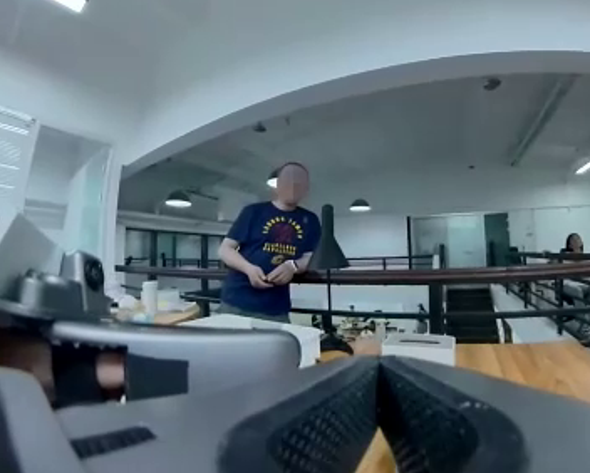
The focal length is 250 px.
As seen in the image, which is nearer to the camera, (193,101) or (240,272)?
(240,272)

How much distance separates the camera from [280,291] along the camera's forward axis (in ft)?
4.76

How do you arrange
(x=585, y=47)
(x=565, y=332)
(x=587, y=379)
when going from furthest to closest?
(x=565, y=332), (x=585, y=47), (x=587, y=379)

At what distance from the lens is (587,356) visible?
0.35 metres

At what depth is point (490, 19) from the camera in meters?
0.87

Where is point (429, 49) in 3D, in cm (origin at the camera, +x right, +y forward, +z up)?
(67.8, 107.1, 107.3)

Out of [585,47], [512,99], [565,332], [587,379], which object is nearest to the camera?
[587,379]

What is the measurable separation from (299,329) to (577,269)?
1.26 meters

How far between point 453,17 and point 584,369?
1.83 metres

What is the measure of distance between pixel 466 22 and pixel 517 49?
0.35 m

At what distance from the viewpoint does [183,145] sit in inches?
95.78

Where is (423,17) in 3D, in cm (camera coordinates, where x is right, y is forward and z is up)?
(67.1, 110.4, 136.5)

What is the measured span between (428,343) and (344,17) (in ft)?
6.56

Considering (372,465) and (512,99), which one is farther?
(512,99)

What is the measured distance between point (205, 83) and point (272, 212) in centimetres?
157.6

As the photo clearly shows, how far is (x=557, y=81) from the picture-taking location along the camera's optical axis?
184.7 centimetres

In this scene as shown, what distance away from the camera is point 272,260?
4.609 ft

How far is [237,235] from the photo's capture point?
1.46 m

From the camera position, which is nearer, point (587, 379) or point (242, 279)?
point (587, 379)

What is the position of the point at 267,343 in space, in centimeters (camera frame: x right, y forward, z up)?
(-1.4, 11.3, -4.7)

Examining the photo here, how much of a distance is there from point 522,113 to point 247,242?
464.8 centimetres

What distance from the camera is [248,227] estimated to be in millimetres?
1461

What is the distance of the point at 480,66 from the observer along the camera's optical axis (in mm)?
980
